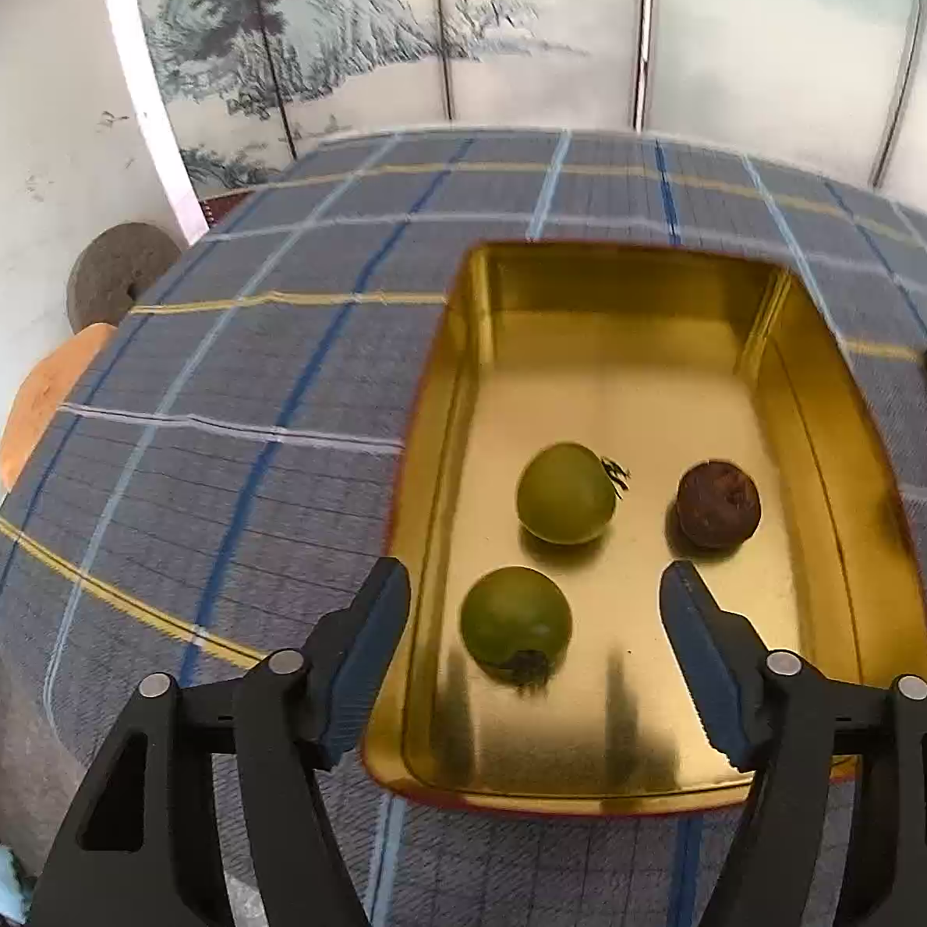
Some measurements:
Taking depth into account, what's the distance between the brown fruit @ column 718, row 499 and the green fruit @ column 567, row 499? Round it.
6cm

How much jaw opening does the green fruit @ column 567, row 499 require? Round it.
4cm

